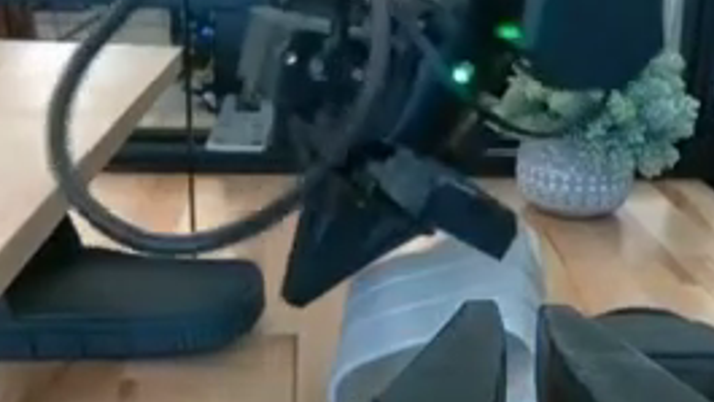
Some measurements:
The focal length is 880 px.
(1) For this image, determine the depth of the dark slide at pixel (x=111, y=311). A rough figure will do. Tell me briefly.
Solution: Around 44 cm.
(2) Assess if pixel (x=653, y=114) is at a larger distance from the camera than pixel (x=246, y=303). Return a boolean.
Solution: True
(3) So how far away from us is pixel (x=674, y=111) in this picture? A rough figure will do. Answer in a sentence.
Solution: I'd estimate 64 cm.
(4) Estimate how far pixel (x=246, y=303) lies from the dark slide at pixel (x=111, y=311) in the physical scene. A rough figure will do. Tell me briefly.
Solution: Best guess: 6 cm.
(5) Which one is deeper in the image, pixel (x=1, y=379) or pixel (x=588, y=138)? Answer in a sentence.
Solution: Pixel (x=588, y=138) sits farther back.
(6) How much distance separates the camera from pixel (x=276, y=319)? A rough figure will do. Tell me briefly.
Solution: About 45 cm.
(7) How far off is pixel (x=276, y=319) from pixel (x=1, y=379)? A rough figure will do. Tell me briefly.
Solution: ~13 cm
